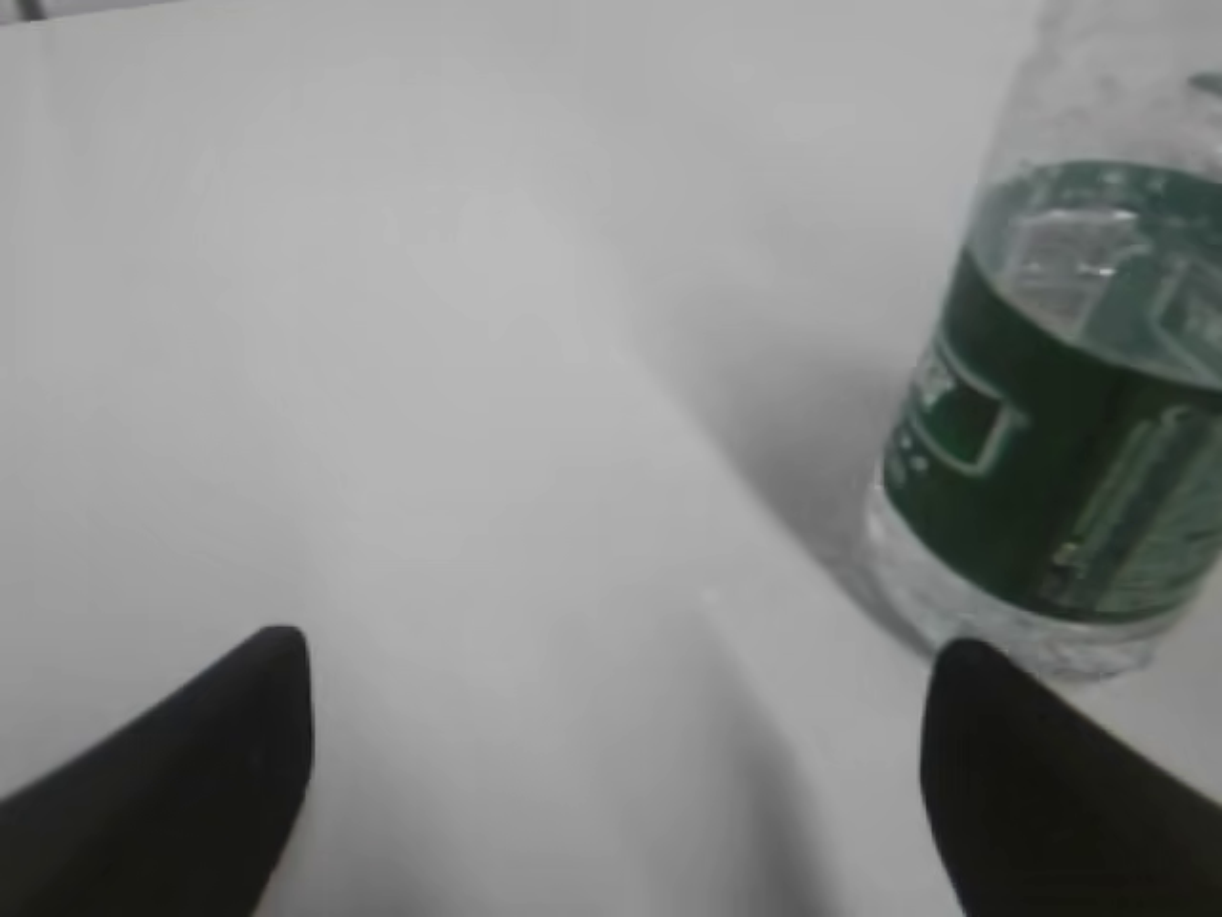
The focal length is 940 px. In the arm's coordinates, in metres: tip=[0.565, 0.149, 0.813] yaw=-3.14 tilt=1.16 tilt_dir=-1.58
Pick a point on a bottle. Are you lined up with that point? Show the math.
Bottle: pixel (1051, 554)
Spot straight below the gripper: (615, 829)
Error right in the picture ~ 0.065 m
Error up in the picture ~ 0.027 m
Picture right, in the arm's axes = (cos(yaw), sin(yaw)) = (cos(-3.14), sin(-3.14)) = (-1.000, -0.002)
Picture up, in the arm's axes = (-sin(yaw), cos(yaw)) = (0.002, -1.000)
Move = error right * picture right + error up * picture up = 0.065 * (-1.000, -0.002) + 0.027 * (0.002, -1.000) = (-0.065, -0.027) m
Goal = tip + move = (0.565, 0.149) + (-0.065, -0.027) = (0.500, 0.122) m
Distance to move = sqrt((-0.065)**2 + (-0.027)**2) = 0.070 m
Lined up (within 0.02 m)? 0.070 >= 0.02, so no
